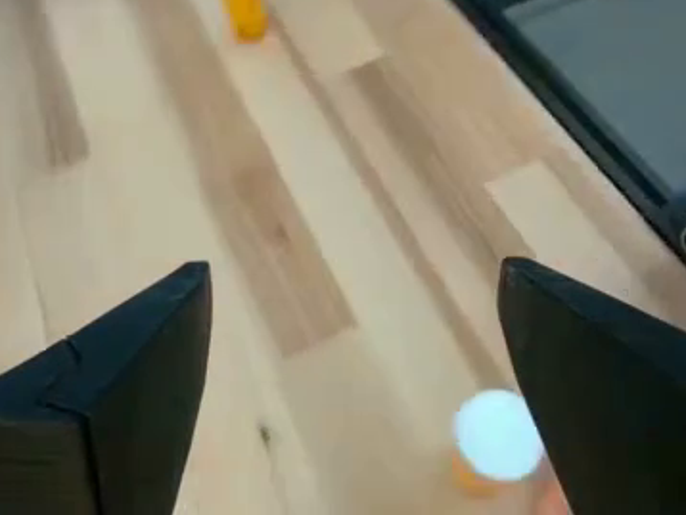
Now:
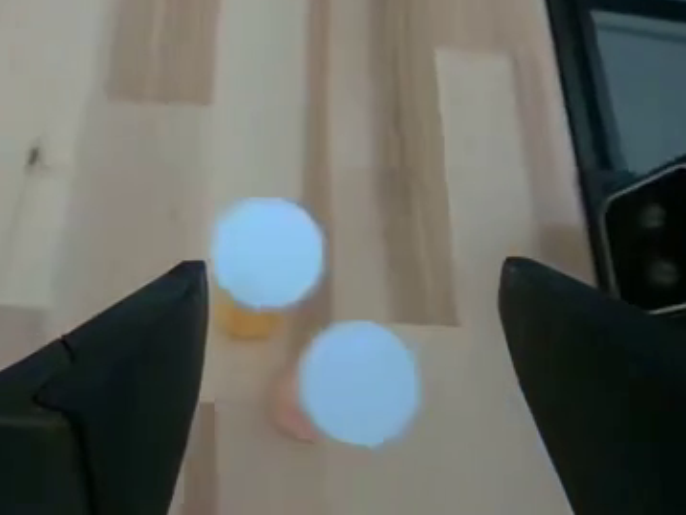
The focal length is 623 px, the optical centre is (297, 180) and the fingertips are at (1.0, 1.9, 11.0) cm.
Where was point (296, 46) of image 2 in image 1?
[387, 241]
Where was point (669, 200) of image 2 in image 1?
out of view
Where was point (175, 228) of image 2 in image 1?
[392, 433]
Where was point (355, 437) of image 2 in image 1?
out of view
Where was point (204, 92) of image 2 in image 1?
[346, 314]
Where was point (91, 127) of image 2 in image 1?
[288, 387]
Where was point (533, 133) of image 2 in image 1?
[592, 205]
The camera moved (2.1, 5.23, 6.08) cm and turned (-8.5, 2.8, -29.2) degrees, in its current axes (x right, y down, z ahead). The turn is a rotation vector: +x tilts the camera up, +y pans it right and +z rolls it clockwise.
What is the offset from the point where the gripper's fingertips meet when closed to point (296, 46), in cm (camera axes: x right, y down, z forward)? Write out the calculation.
Match in image 1: (387, 241)
Lens distortion: small
With the camera's turn undone = (387, 241) rotated by (8.5, -2.8, 29.2) degrees = (339, 180)
Parallax in y = 180 - 46 = 134 px
Pixels from centre = 180 - 180 = 0 px
Depth = (focal length * move down - pixels from centre * move ahead) / parallax = (623 * 5.23 - 0 * 6.08) / 134 = (3258.29 - 0) / 134 = 3258.29 / 134 = 24.3 cm
Right of the camera = (x - centre x) * depth / focal length = (296 - 297) * 24.3 / 623 = 0.0 cm
Down from the camera = (y - centre y) * depth / focal length = (46 - 180) * 24.3 / 623 = -5.2 cm
From the fingertips = (right, down, depth) - fingertips = (0.0, -5.2, 24.3) - (1.0, 1.9, 11.0) = (-1.0, -7.1, 13.3) cm
Between the fingers? no
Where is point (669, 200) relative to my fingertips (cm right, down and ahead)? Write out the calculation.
Match in image 1: out of view, so can't triangulate
Depth by eye ≈ 19.1 cm
Right of the camera = (x - centre x) * depth / focal length = (669 - 297) * 19.1 / 623 = 11.4 cm
Down from the camera = (y - centre y) * depth / focal length = (200 - 180) * 19.1 / 623 = 0.6 cm
From the fingertips = (right, down, depth) - fingertips = (11.4, 0.6, 19.1) - (1.0, 1.9, 11.0) = (10.4, -1.3, 8.1) cm
Between the fingers? no
